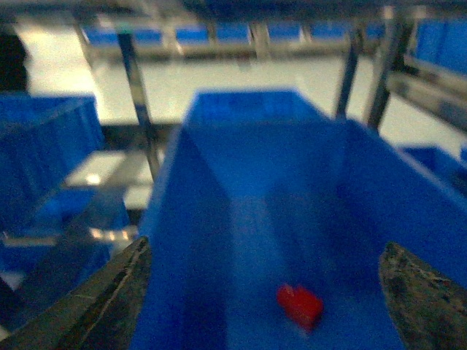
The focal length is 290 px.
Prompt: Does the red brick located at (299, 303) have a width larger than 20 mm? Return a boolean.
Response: true

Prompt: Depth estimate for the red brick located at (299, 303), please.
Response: Its depth is about 36.9 cm.

